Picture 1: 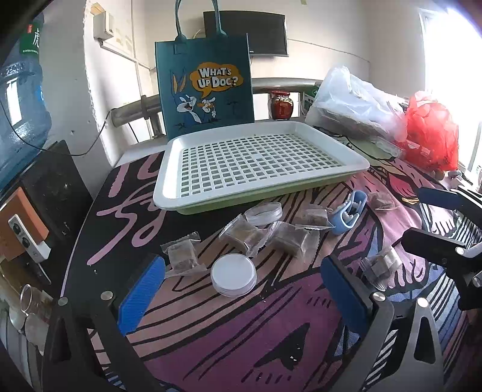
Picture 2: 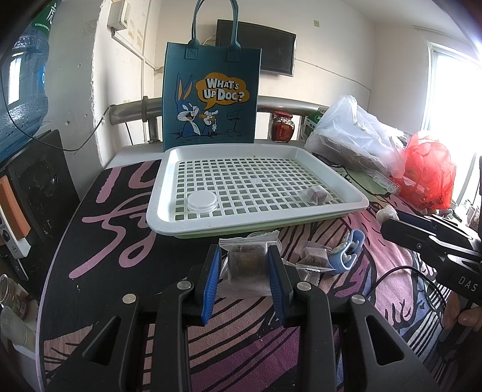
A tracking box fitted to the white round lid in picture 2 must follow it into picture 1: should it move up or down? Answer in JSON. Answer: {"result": "down"}
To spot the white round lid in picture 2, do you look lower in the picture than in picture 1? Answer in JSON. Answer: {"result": "no"}
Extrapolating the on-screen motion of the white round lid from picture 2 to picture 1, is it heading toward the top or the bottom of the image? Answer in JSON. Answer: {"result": "the bottom"}
